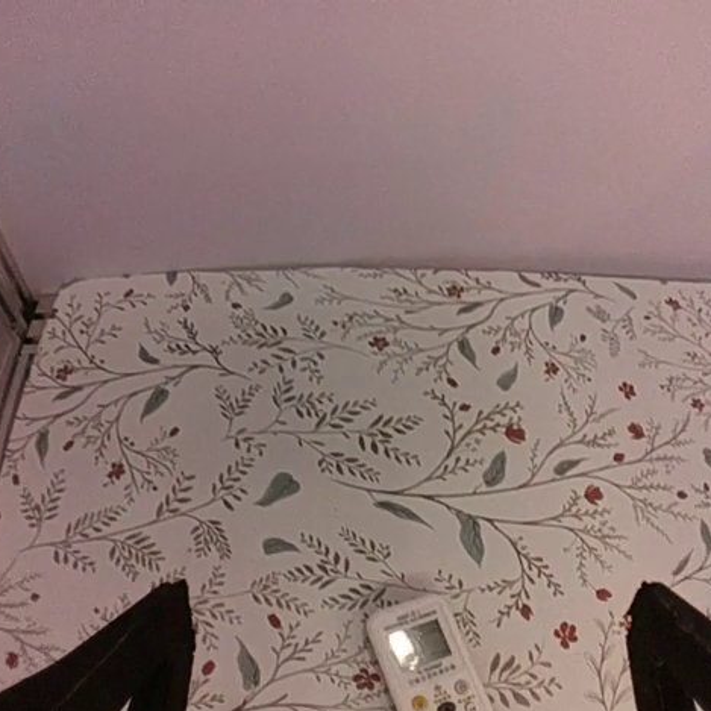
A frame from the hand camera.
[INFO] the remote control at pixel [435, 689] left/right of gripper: Right.
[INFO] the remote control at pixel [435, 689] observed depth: 9.5 inches.
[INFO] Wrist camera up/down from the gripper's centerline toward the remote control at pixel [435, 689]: Down.
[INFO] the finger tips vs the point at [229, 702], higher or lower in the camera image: Higher.
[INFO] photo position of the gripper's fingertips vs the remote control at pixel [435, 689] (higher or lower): Higher.
